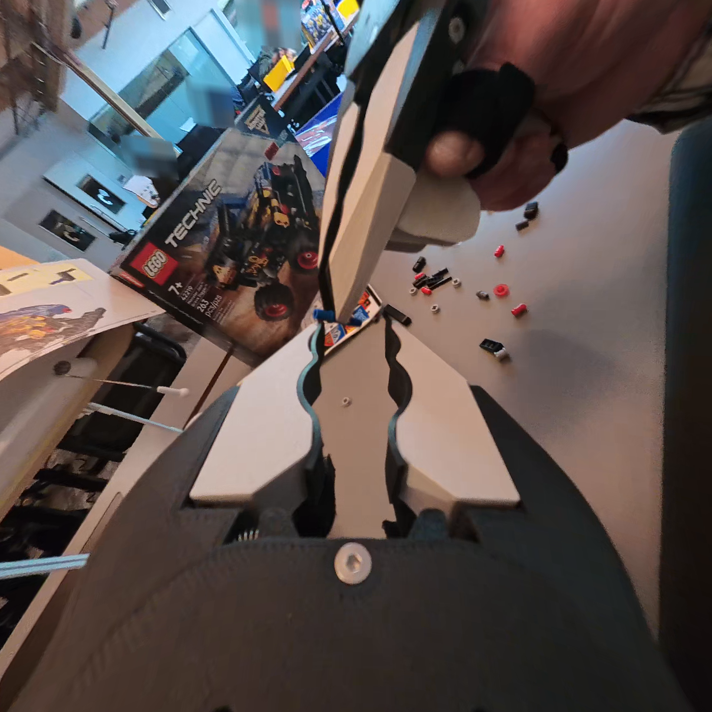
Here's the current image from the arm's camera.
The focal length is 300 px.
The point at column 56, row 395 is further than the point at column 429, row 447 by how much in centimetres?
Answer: Roughly 16 cm farther from the camera.
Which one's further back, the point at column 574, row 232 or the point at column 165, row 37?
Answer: It's the point at column 165, row 37.
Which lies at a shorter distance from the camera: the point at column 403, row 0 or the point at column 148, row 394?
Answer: The point at column 403, row 0.
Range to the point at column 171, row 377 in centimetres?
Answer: I'd estimate 131 cm.
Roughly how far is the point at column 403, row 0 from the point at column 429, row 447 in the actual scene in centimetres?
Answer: Looks like 15 cm.
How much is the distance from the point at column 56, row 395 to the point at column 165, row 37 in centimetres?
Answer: Looks like 769 cm.
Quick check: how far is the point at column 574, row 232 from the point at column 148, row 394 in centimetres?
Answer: The distance is about 149 cm.
